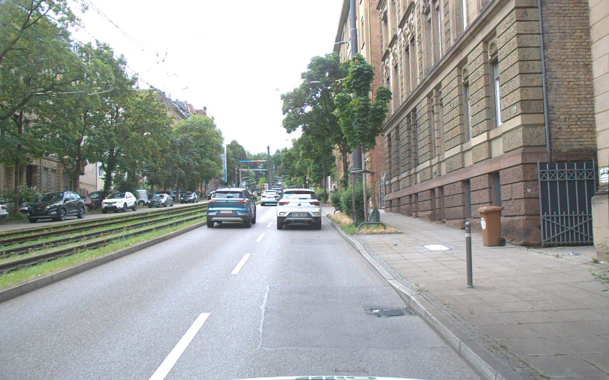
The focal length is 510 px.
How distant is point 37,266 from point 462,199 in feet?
39.8

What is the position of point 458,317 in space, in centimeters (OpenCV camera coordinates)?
(167, 140, 576)

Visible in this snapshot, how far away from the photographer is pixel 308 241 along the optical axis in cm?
1560

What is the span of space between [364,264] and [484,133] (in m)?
6.31

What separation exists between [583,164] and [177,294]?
9566 millimetres

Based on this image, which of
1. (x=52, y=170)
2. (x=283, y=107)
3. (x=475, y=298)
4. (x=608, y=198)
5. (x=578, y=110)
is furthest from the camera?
(x=52, y=170)

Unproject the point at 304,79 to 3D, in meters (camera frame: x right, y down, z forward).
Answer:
(-0.28, -5.28, 26.45)

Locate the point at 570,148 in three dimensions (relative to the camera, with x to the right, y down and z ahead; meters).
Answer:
(6.15, -0.86, 12.08)

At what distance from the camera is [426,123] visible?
20.9 m

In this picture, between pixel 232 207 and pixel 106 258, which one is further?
pixel 232 207

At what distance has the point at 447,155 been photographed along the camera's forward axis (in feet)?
59.7

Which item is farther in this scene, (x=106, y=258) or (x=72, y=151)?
(x=72, y=151)

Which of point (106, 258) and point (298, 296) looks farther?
point (106, 258)

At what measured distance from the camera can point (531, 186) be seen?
1188cm

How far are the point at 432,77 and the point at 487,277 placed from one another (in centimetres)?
1247

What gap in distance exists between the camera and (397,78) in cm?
2732

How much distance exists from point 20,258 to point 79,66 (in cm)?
1848

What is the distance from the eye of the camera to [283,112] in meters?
26.7

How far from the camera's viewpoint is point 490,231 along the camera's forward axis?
12323 millimetres

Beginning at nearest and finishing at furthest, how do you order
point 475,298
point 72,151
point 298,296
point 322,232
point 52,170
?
point 475,298 → point 298,296 → point 322,232 → point 72,151 → point 52,170

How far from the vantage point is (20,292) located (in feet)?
23.6

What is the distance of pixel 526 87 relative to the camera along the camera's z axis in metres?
12.1

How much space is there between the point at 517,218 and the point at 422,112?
9957 millimetres
